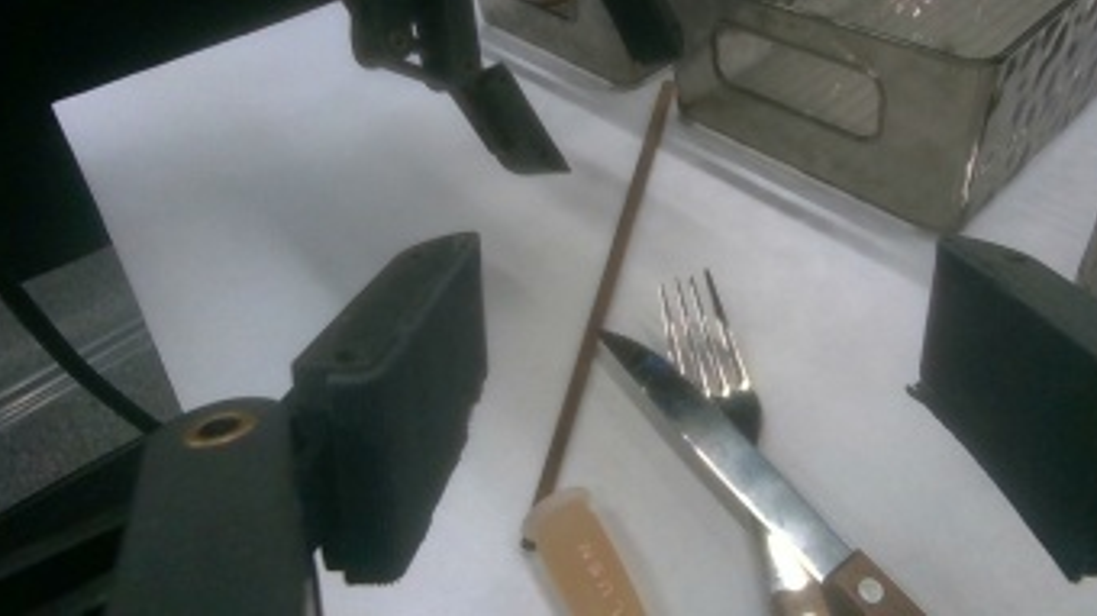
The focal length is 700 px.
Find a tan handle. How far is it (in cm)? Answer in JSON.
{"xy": [563, 527], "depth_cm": 18.7}
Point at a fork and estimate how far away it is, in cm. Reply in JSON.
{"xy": [701, 340], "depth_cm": 24.7}
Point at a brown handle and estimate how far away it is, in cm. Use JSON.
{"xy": [853, 578], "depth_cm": 17.3}
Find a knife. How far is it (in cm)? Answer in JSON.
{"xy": [721, 453], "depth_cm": 20.9}
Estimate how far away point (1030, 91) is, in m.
0.252
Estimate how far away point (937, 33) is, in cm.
38.1
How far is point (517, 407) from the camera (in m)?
0.235
